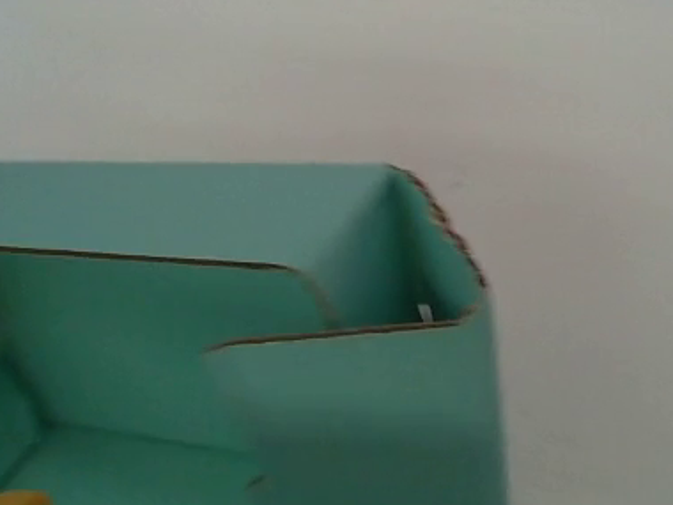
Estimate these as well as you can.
(1) Q: distance between the point at (551, 426) and the point at (608, 48)? [cm] Just the number.
Solution: 19.6
(2) What distance is the point at (496, 211) from the camera at? [cm] Just the number.
Solution: 30.1
(3) What's the distance to the point at (608, 48) from the camera position? [cm] Just the number.
Solution: 33.5
(4) Could you check if the point at (52, 144) is closer to the camera than 30 centimeters? Return a boolean.
Solution: false
(5) Determine whether the point at (259, 137) or the point at (551, 426) is closer to the camera.
Solution: point at (551, 426)
